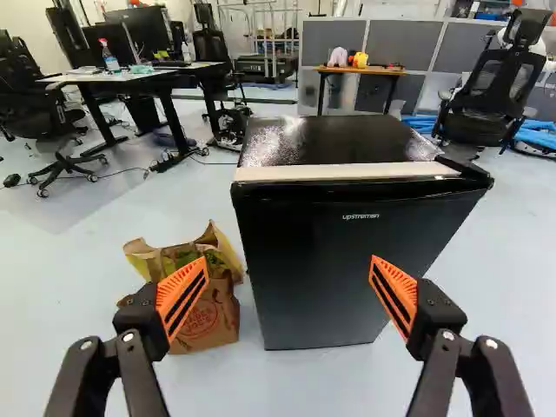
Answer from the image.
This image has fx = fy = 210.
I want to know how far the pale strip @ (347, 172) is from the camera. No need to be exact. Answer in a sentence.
The depth is 38 cm.
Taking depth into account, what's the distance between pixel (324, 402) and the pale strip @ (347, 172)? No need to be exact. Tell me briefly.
Looks like 81 cm.
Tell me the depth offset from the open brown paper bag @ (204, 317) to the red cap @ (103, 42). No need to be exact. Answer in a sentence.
The red cap @ (103, 42) sits 80 cm further back.
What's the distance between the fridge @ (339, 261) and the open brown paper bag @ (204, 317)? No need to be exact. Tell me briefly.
Close to 60 cm.
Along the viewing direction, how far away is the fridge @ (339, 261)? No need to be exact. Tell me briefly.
Around 47 cm.
